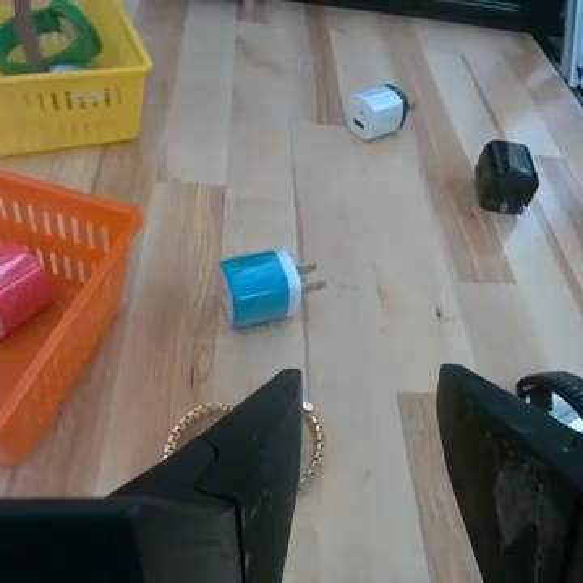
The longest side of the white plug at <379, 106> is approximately 47 millimeters.
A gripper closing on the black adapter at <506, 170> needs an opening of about 40 millimeters.
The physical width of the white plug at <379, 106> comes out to 33 millimeters.
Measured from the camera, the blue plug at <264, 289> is 251 millimeters away.
